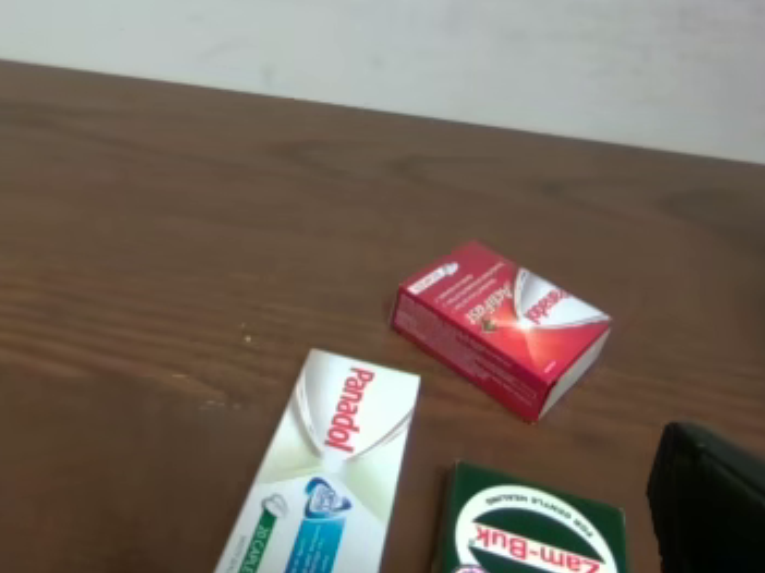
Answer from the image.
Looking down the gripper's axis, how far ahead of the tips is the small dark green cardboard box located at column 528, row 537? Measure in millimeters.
about 103 millimeters
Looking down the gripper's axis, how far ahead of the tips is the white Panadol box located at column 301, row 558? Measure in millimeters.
about 87 millimeters
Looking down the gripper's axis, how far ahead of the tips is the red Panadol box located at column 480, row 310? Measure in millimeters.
about 220 millimeters
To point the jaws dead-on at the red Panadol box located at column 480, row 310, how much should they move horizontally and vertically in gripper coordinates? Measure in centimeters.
right by 8.9 centimeters / down by 12.3 centimeters
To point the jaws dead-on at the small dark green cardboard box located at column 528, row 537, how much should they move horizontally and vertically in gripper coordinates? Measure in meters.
right by 0.082 meters / down by 0.141 meters
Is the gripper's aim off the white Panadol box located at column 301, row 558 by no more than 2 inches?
no
